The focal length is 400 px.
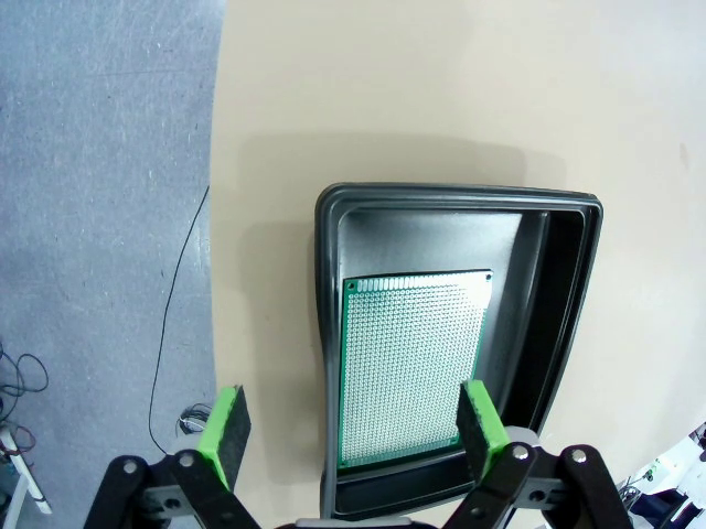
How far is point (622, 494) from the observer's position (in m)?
0.710

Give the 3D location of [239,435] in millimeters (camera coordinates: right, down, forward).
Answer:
(-38, 56, 123)

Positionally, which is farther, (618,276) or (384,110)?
(618,276)

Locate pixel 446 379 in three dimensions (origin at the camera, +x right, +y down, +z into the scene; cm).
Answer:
(5.3, 6.2, 21.6)

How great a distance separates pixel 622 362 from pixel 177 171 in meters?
0.988

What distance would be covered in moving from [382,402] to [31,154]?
3.623 feet

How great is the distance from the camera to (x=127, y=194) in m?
0.898

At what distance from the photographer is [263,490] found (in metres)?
0.209

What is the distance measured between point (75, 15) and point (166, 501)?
45.05 inches

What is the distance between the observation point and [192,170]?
931 mm

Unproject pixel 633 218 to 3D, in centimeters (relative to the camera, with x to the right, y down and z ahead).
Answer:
(19.4, -3.6, 22.5)

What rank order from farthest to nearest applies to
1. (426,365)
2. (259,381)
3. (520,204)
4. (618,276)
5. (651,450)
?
(651,450), (618,276), (426,365), (259,381), (520,204)

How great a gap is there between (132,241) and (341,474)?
0.949m

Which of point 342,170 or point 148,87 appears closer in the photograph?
point 342,170

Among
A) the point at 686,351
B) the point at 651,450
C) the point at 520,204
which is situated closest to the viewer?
the point at 520,204

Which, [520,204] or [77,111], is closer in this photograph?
[520,204]

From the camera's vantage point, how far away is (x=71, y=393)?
1.025 meters

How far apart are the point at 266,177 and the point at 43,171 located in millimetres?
1044

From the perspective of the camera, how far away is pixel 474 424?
11.9cm

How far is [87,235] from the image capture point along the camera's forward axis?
0.899 meters

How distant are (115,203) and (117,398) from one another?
24.76 inches

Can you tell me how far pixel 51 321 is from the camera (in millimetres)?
937

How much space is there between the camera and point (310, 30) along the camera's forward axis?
0.137 meters
